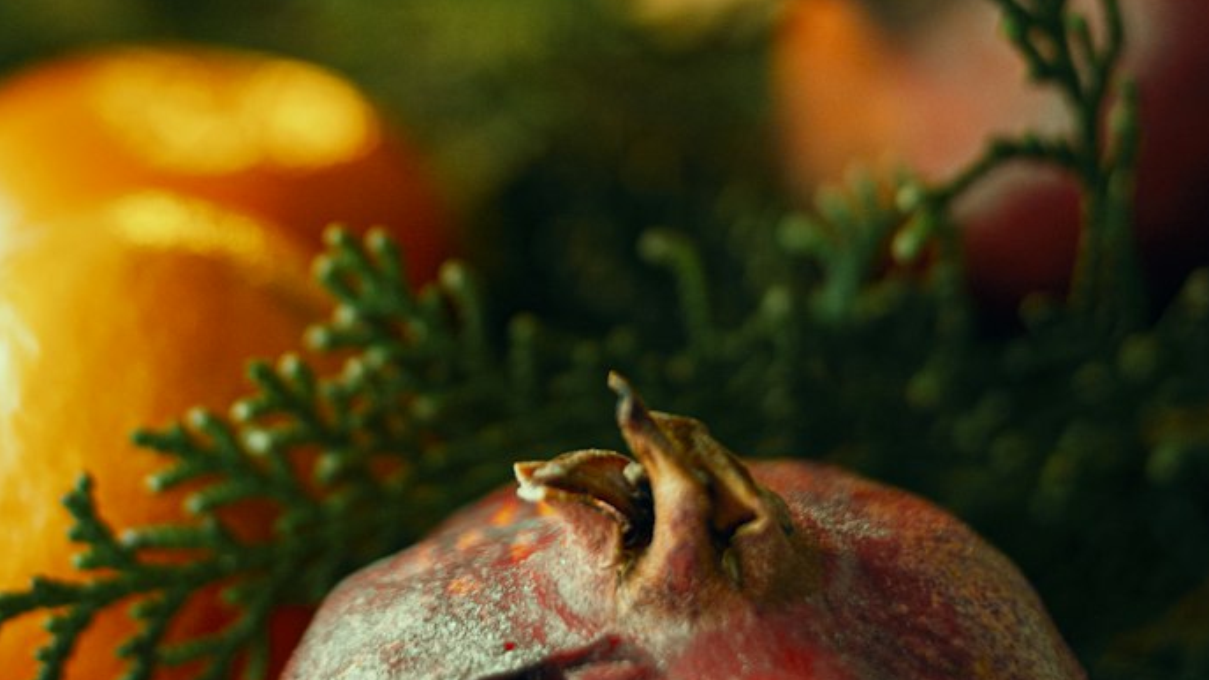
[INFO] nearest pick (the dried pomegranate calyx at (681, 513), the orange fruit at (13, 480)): dried pomegranate calyx
